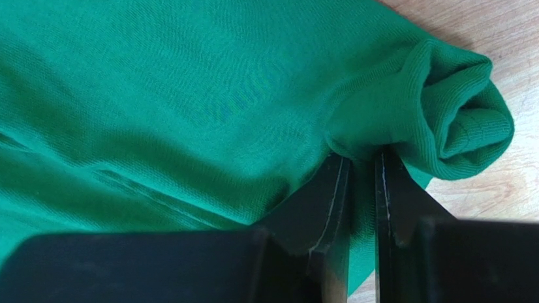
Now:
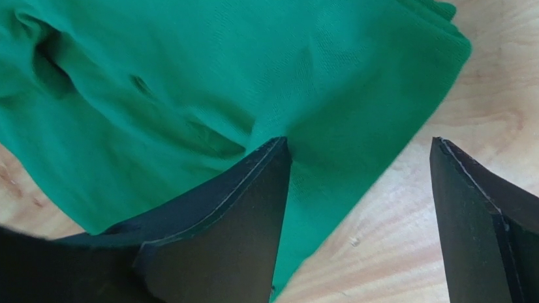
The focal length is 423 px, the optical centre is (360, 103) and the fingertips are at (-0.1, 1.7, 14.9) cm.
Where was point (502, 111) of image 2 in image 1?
[496, 184]
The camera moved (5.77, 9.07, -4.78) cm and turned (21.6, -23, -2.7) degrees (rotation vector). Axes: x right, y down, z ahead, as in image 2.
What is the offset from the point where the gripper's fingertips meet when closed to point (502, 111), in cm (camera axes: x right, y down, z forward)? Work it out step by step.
Match in image 1: (496, 184)
Lens distortion: small
Corrected for the turn = (496, 184) rotated by (-21.6, 23, 2.7) degrees = (774, 447)
Shift in y = 447 - 111 = 336 px
Pixels from centre = 447 - 103 = 344 px
Depth = (focal length × move down - pixels from centre × move ahead) / shift = (423 × 9.07 - 344 × (-4.78)) / 336 = (3836.61 - (-1644.32)) / 336 = 5480.93 / 336 = 16.3 cm
Right of the camera = (x - centre x) × depth / focal length = (502 - 360) × 16.3 / 423 = 5.5 cm
Down from the camera = (y - centre y) × depth / focal length = (111 - 103) × 16.3 / 423 = 0.3 cm
From the fingertips = (right, down, depth) - fingertips = (5.5, 0.3, 16.3) - (-0.1, 1.7, 14.9) = (5.6, -1.4, 1.4) cm
If I closed now, would that point be between the fingertips? no
